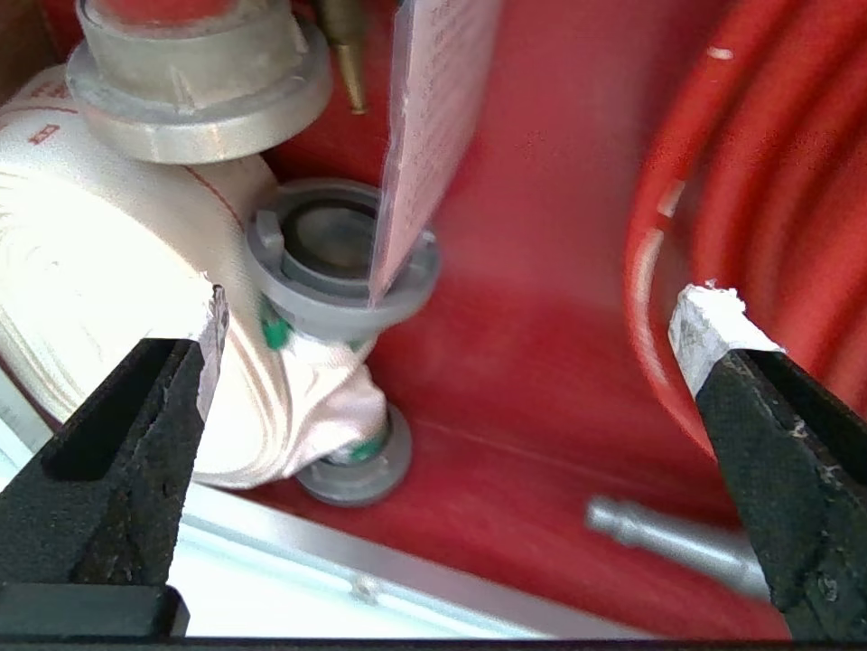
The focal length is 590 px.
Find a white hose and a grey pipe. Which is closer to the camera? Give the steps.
White hose: at (76, 236), depth: about 28.2 cm
Grey pipe: at (711, 550), depth: about 43.2 cm
Compare the depths: 28.2 < 43.2
Answer: white hose
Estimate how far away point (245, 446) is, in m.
0.405
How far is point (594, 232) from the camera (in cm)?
34.4
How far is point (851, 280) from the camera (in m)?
0.175
